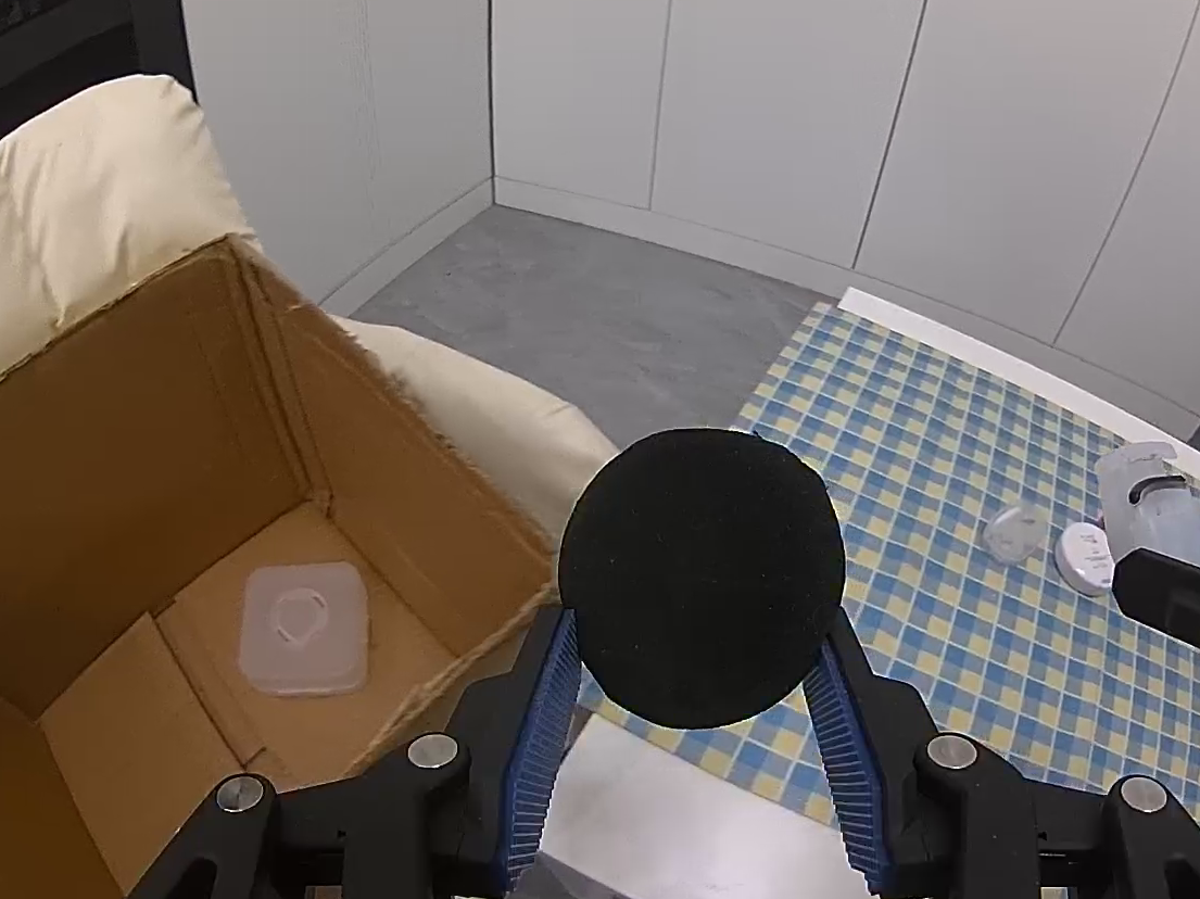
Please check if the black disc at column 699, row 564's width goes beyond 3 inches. no
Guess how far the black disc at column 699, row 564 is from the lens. 4.6 inches
